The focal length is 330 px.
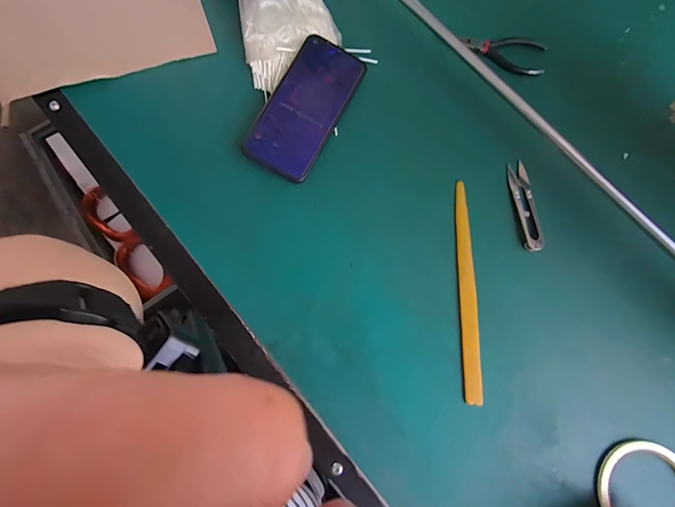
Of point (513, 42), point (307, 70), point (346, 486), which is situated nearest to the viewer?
point (346, 486)

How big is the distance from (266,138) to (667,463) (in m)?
0.515

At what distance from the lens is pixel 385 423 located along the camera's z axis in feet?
1.069

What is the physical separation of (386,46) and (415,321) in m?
0.322

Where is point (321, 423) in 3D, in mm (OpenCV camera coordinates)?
(-15, 162, 316)

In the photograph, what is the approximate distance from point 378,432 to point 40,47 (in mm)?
592

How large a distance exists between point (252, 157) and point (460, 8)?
349mm

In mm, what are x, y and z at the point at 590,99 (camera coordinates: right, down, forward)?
(299, -182, 392)

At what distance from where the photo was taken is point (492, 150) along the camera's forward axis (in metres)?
0.391

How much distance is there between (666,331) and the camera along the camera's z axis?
0.353 meters

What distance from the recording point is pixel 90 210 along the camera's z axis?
0.902 meters

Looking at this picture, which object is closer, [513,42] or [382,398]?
[382,398]

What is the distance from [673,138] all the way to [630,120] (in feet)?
0.142

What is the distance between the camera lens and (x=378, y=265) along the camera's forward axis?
0.349 meters

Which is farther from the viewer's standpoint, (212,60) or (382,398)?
(212,60)

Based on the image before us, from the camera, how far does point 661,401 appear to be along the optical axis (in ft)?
1.091

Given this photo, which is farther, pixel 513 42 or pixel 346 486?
pixel 513 42

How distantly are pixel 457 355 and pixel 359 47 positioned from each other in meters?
0.366

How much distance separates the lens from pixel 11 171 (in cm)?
128.8

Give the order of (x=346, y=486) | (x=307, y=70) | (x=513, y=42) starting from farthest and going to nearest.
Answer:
1. (x=513, y=42)
2. (x=307, y=70)
3. (x=346, y=486)

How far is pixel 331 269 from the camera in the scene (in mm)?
351

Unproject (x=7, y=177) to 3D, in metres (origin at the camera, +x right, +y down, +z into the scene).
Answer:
(-1.285, -0.296, 1.292)

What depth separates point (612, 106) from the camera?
380mm
